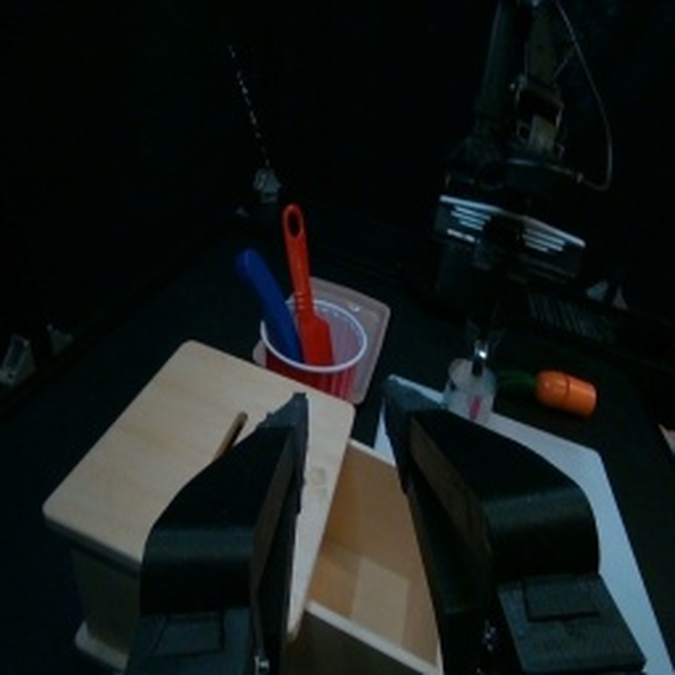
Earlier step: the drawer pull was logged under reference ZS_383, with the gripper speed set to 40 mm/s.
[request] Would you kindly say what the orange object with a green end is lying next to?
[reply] It is lying next to the small clear container at the edge of the white board.
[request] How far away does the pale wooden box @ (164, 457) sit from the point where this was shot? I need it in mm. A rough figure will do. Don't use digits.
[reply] Two hundred sixty-nine millimetres
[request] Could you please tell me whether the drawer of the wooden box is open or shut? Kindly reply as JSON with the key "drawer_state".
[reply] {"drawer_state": "open"}
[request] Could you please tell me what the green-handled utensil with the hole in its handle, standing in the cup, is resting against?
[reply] The utensil with the hole in its handle is red rather than green, and it leans against the cup's rim.
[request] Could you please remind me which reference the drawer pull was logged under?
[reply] Reference ZS_383
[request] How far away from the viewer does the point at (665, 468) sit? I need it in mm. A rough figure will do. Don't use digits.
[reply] Five hundred thirty-seven millimetres
